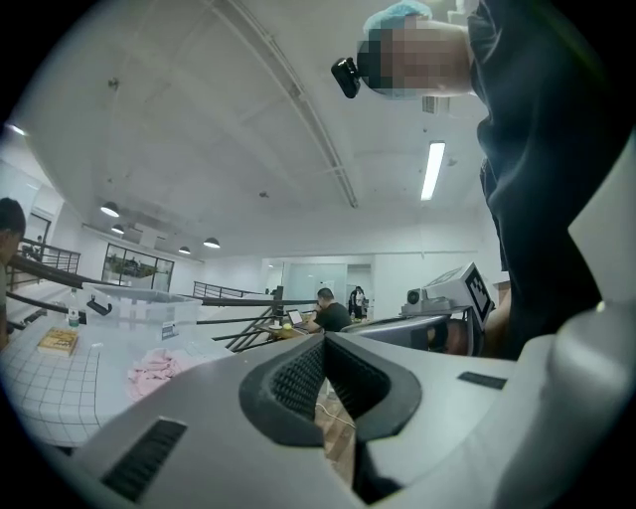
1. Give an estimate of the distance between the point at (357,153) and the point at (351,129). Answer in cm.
48.2
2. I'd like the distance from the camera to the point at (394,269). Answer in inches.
121.1
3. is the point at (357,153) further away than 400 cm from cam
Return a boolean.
False
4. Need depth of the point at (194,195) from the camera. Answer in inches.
141.0
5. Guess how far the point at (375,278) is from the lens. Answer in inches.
125.8
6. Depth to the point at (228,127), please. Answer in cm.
176.1
